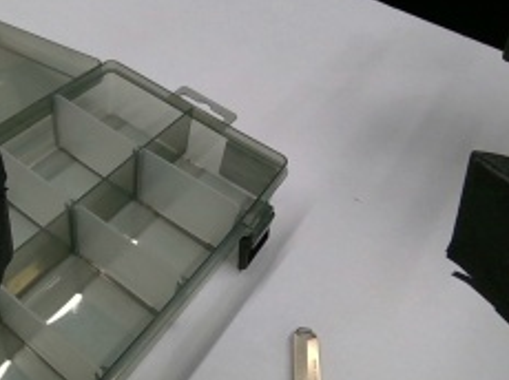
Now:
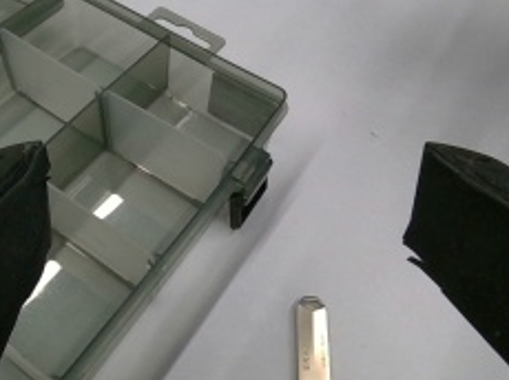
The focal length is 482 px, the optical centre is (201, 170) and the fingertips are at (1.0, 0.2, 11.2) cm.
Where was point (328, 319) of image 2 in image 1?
[319, 347]
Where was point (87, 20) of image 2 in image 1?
[122, 93]
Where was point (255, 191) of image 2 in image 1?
[260, 237]
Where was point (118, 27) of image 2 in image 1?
[148, 100]
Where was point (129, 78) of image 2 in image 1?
[159, 140]
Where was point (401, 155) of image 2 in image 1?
[380, 218]
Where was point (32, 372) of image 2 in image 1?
[68, 377]
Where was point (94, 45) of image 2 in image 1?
[124, 113]
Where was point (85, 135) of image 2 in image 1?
[116, 187]
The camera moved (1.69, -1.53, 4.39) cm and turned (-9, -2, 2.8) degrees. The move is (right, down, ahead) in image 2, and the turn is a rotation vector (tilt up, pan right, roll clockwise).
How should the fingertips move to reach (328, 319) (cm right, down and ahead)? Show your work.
Match in image 1: (319, 347)
Lens distortion: small
Corrected for the turn = (319, 347) rotated by (9, 2, -2.8) degrees = (338, 260)
Shift in y = 260 - 319 = -59 px
Pixels from centre = 260 - 170 = 90 px
Depth = (focal length × move down - pixels from centre × move ahead) / shift = (482 × (-1.53) - 90 × 4.39) / (-59) = (-737.46 - 395.1) / (-59) = -1132.56 / (-59) = 19.2 cm
Right of the camera = (x - centre x) × depth / focal length = (328 - 201) × 19.2 / 482 = 5.1 cm
Down from the camera = (y - centre y) × depth / focal length = (319 - 170) × 19.2 / 482 = 5.9 cm
From the fingertips = (right, down, depth) - fingertips = (5.1, 5.9, 19.2) - (1.0, 0.2, 11.2) = (4.1, 5.7, 8.0) cm
Between the fingers? no
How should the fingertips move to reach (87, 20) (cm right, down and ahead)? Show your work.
Match in image 1: (122, 93)
Lens distortion: small
Corrected for the turn = (122, 93) rotated by (9, 2, -2.8) degrees = (131, 17)
Shift in x = 131 - 87 = 44 px
Pixels from centre = 131 - 201 = -70 px
Depth = (focal length × move right - pixels from centre × move ahead) / shift = (482 × 1.69 - (-70) × 4.39) / 44 = (814.58 - (-307.3)) / 44 = 1121.88 / 44 = 25.5 cm
Right of the camera = (x - centre x) × depth / focal length = (87 - 201) × 25.5 / 482 = -6.0 cm
Down from the camera = (y - centre y) × depth / focal length = (20 - 170) × 25.5 / 482 = -7.9 cm
From the fingertips = (right, down, depth) - fingertips = (-6.0, -7.9, 25.5) - (1.0, 0.2, 11.2) = (-7.0, -8.1, 14.3) cm
Between the fingers? no
